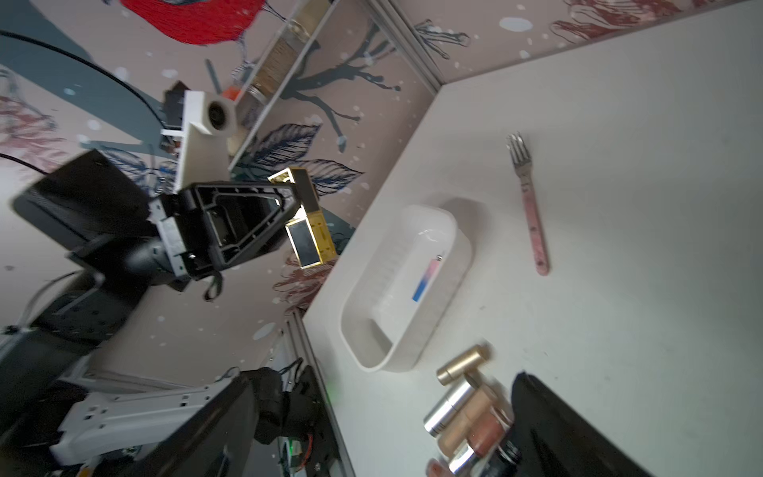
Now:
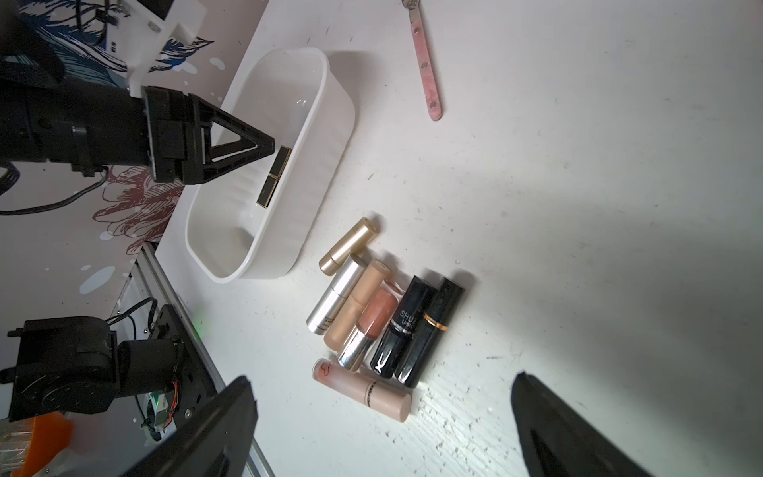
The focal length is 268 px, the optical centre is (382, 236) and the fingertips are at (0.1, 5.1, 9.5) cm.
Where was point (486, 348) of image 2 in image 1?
out of view
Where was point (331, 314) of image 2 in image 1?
[444, 421]
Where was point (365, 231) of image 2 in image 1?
[477, 357]
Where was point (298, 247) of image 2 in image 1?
[418, 351]
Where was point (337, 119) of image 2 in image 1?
[458, 258]
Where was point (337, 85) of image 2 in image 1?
[460, 235]
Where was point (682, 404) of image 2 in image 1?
out of view
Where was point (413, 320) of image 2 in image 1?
[519, 453]
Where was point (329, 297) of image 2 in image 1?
[444, 406]
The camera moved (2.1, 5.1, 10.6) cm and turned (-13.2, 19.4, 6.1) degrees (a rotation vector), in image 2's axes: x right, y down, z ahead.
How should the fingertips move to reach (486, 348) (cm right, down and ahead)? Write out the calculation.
In image 1: out of view, so can't triangulate
Depth ≈ 18.7 cm
Right of the camera ≈ 7.2 cm
Down from the camera ≈ 7.3 cm
Offset = (right, down, depth) - fingertips = (7.2, 7.3, 18.7) - (0.1, 5.1, 9.5) = (7.1, 2.2, 9.2) cm
Is that point where the fingertips would close? no
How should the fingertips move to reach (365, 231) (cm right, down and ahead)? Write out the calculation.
In image 1: (477, 357)
Lens distortion: small, but non-square pixels can throw off triangulation
Depth ≈ 24.5 cm
Right of the camera = (x - centre x) × depth / focal length = (365 - 382) × 24.5 / 268 = -1.6 cm
Down from the camera = (y - centre y) × depth / focal length = (231 - 236) × 24.5 / 268 = -0.5 cm
Offset = (right, down, depth) - fingertips = (-1.6, -0.5, 24.5) - (0.1, 5.1, 9.5) = (-1.7, -5.6, 15.0) cm
Is that point where the fingertips would close? no
